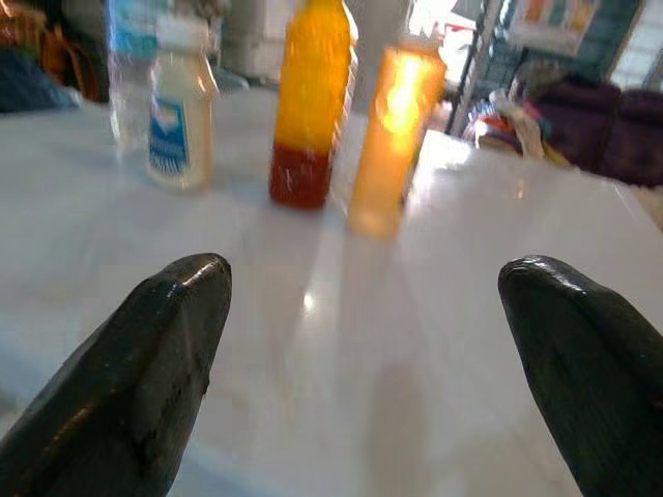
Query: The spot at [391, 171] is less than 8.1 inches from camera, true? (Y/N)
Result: N
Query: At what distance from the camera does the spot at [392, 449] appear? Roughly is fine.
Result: About 8 inches
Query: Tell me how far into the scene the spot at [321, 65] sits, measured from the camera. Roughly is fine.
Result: About 13 inches
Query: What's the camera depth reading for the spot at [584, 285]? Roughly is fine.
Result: About 3 inches
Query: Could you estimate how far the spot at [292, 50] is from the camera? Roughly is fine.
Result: About 13 inches
